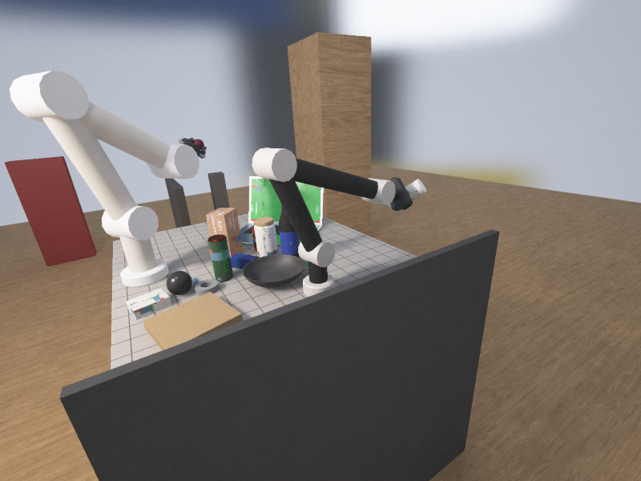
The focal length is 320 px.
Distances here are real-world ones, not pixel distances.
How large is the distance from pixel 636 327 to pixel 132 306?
2.218 metres

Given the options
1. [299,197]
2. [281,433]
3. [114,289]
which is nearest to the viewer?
[281,433]

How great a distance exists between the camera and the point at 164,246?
4.071 feet

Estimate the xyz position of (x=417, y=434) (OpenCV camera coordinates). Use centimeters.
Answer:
(26.5, 52.8, 86.1)

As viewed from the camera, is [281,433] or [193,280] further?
[193,280]

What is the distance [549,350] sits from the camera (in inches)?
57.97

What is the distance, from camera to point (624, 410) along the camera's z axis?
116.8cm

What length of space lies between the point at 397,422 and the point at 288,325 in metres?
0.477

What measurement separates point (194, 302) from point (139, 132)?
1.573 feet

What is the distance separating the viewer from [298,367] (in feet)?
1.826

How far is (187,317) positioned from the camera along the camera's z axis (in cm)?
73.3

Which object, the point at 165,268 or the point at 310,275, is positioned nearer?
the point at 310,275

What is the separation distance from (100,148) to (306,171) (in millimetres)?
542

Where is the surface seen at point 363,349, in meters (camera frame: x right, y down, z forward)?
(0.086, 0.220, 0.636)

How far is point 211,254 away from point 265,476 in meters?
0.550

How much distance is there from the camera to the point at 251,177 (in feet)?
4.633

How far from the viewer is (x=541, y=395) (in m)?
1.249

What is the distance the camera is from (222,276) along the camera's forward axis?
0.927m

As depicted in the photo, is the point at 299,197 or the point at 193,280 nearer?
the point at 299,197

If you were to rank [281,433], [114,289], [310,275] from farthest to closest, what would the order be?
[114,289] → [310,275] → [281,433]

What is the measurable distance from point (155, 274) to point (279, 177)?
564 millimetres

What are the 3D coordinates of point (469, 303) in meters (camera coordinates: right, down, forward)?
(0.380, 0.160, 0.806)

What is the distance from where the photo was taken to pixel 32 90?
666mm
